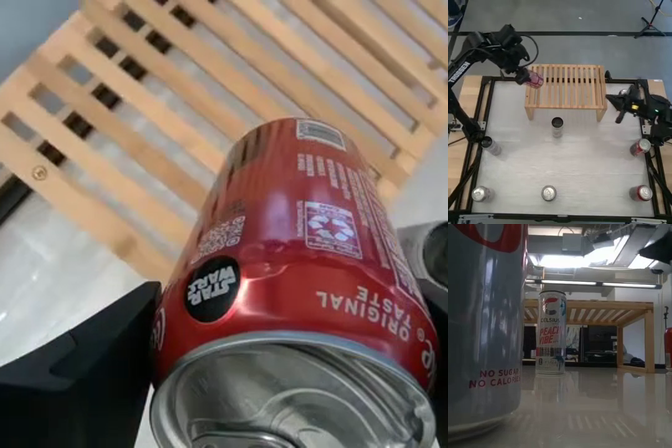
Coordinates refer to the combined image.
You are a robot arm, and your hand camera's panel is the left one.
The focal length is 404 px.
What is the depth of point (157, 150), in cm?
26.9
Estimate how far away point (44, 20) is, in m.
1.244
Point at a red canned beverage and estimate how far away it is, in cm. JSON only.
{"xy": [309, 249], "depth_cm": 7.3}
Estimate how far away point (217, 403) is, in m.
0.073
